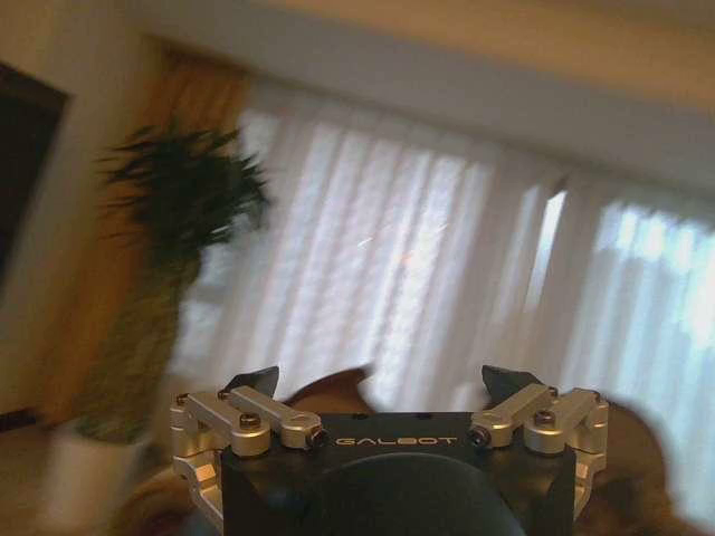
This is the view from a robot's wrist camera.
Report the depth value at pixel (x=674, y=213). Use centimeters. It's roughly 252.4 cm from the lens.
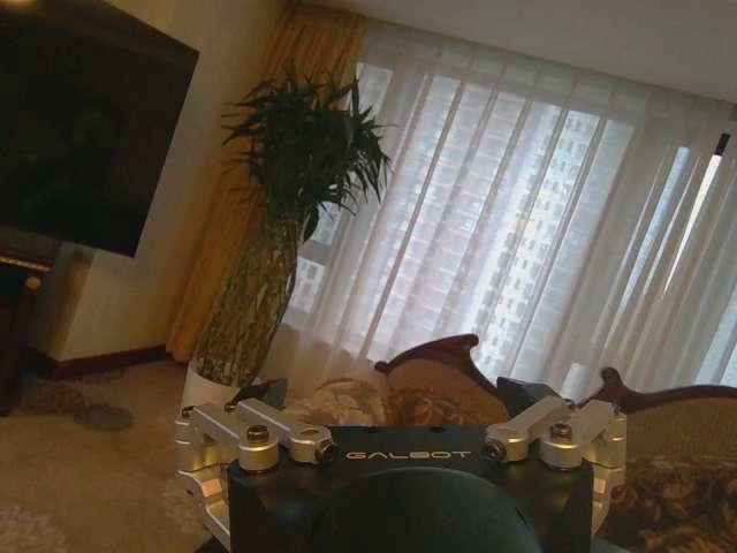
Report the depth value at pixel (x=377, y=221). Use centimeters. It's roughly 258.8 cm from the lens.
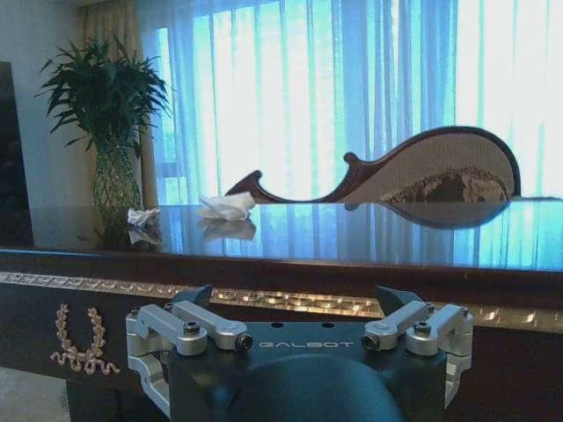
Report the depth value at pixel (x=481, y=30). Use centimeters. It's roughly 212.9 cm from the lens.
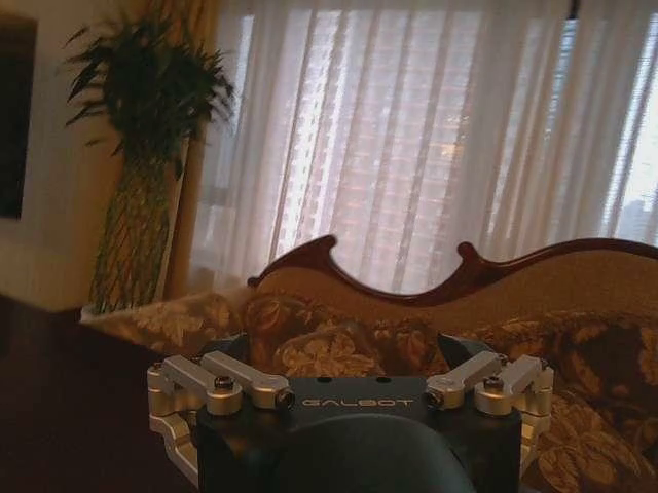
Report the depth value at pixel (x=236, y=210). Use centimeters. It's roughly 250.0 cm from the lens.
